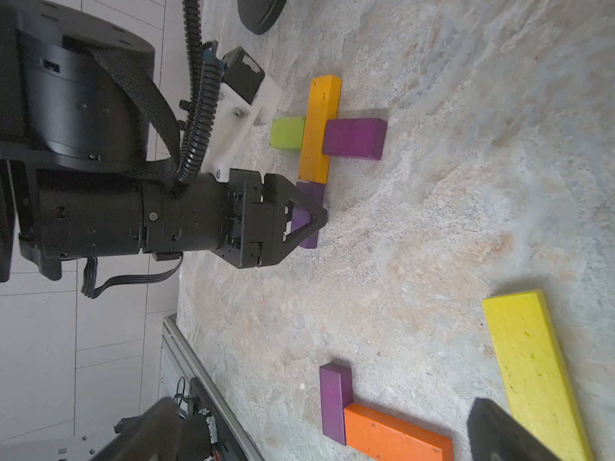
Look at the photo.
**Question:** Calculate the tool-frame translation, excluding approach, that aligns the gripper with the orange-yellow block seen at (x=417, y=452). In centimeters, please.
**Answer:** Right 6.6 cm; down 13.1 cm.

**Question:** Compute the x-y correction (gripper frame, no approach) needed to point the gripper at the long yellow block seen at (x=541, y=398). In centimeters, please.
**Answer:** Right 11.5 cm; down 5.2 cm.

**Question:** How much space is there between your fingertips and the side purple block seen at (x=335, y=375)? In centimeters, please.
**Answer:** Approximately 18.9 cm.

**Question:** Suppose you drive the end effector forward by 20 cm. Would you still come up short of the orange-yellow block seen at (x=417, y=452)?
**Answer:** No.

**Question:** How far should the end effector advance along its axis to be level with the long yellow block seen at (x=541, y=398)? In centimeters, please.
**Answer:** Approximately 4.4 cm.

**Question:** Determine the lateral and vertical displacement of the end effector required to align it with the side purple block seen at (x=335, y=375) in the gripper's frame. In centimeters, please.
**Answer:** Right 0.9 cm; down 13.6 cm.

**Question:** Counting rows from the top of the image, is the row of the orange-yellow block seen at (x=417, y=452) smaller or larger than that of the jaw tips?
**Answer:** Larger.

